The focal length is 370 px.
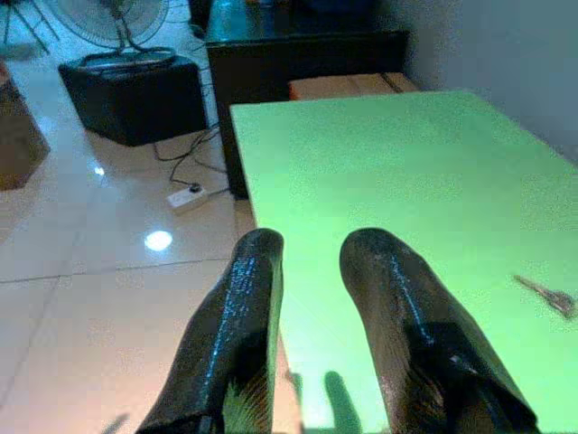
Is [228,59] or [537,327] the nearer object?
[537,327]

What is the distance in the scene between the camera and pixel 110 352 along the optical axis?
0.843 meters

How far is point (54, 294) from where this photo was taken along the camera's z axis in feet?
3.111

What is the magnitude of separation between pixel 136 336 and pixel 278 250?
900 mm

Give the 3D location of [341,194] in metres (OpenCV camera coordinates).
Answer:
(0.063, -0.024, 0.443)

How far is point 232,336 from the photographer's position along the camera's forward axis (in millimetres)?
60

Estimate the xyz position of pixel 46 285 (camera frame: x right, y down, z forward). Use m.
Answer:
(-0.649, 0.187, 0.968)

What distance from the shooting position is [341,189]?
450 mm

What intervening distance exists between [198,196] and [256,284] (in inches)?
45.55

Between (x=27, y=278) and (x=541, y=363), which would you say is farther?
(x=27, y=278)

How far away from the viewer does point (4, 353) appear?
842mm

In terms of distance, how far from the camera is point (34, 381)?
2.633 ft

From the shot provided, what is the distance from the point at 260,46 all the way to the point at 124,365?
0.814 metres

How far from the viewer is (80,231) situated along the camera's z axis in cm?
110.9

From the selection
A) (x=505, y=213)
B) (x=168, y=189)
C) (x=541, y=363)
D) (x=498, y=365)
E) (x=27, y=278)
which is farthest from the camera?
(x=168, y=189)

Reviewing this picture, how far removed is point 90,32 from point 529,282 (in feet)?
4.995

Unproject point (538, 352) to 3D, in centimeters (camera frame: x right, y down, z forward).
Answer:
(20.3, 11.1, 29.6)

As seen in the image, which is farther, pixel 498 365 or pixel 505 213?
pixel 505 213

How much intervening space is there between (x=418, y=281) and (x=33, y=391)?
0.992 meters

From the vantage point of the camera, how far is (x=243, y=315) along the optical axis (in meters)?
0.064

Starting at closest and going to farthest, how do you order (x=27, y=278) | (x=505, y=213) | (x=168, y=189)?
(x=505, y=213) → (x=27, y=278) → (x=168, y=189)

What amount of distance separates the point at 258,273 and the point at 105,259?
109.6 cm

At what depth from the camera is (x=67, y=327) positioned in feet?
2.902
